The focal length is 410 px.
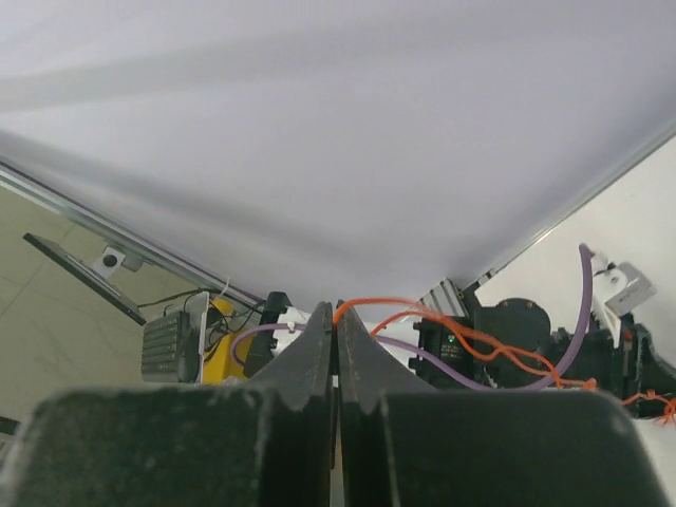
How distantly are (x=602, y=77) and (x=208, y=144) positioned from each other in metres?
0.64

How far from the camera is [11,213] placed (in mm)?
2513

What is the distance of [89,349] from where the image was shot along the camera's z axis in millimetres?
2482

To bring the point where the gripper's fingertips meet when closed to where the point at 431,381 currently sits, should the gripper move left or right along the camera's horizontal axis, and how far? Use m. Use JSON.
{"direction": "right", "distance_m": 0.101}

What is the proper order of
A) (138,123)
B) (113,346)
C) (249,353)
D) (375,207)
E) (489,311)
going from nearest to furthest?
(489,311) → (249,353) → (138,123) → (375,207) → (113,346)

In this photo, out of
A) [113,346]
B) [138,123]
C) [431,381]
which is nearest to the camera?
[431,381]

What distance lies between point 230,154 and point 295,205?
142 millimetres

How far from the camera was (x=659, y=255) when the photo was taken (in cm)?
57.9

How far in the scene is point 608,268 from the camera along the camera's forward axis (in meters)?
0.42

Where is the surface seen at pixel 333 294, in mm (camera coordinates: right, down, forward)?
(-13, 75, 885)

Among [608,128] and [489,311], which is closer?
[489,311]

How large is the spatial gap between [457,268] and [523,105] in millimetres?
343

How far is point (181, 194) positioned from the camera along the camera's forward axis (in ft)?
2.35

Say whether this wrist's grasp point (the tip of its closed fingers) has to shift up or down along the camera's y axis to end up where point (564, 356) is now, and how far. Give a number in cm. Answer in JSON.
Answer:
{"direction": "down", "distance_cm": 8.1}

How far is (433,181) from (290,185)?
25.6cm

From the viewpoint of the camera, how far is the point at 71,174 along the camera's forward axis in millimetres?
676

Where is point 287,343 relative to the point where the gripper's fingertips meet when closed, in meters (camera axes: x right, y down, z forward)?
(-0.060, 0.083, 0.342)

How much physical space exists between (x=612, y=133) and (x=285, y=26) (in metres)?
0.58

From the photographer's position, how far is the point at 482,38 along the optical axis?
606 millimetres

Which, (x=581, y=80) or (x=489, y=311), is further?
(x=581, y=80)

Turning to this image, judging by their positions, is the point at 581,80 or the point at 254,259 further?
the point at 254,259

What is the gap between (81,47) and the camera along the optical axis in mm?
568

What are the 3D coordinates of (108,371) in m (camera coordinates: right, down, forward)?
(-1.411, 0.685, 2.497)

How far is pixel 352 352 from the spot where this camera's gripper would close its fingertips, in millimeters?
55

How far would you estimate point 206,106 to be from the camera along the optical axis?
0.63 metres

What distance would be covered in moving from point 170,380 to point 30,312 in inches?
83.42

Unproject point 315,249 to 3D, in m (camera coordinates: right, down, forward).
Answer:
(-0.047, -0.018, 0.811)
